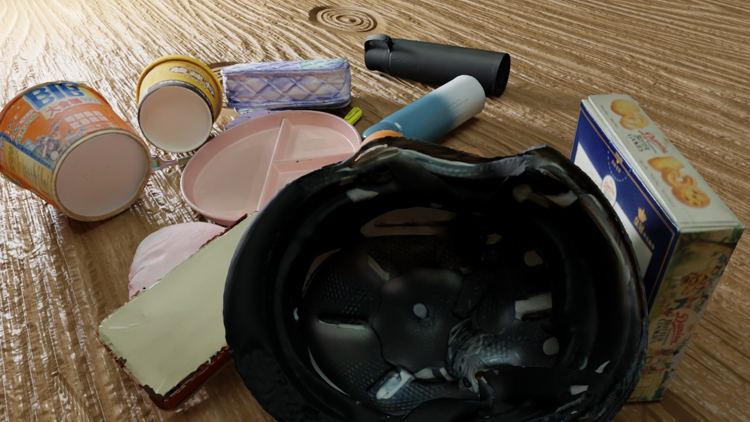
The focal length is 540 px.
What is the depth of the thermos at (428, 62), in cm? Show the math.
Opposite edges: (364, 50), (509, 75)
Real span parallel to the image plane ≈ 24.3 cm
Apparent span = √((509 - 364)² + (75 - 50)²) = 147 px
Depth = focal length · real span / apparent span = 540 · 24.3 / 147 = 89.3 cm
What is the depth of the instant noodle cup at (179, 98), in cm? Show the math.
Opposite edges: (178, 55), (178, 153)
Real span parallel to the image plane ≈ 13.6 cm
Apparent span = 153 - 55 = 98 px
Depth = focal length · real span / apparent span = 540 · 13.6 / 98 = 74.9 cm
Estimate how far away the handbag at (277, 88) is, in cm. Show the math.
Opposite edges: (224, 88), (351, 82)
Real span parallel to the image plane ≈ 19.8 cm
Apparent span = √((351 - 224)² + (88 - 82)²) = 127 px
Depth = focal length · real span / apparent span = 540 · 19.8 / 127 = 84.2 cm
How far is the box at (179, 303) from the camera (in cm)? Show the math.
Opposite edges: (97, 335), (254, 215)
Real span parallel to the image plane ≈ 16.7 cm
Apparent span = √((254 - 97)² + (335 - 215)²) = 198 px
Depth = focal length · real span / apparent span = 540 · 16.7 / 198 = 45.5 cm
